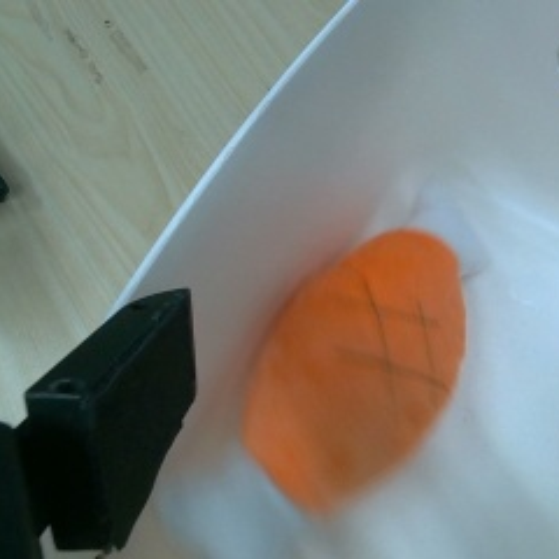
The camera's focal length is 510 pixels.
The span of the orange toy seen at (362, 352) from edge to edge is 7.6 cm.
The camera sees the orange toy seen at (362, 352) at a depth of 19.8 cm.
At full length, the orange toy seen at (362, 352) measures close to 11.1 cm.
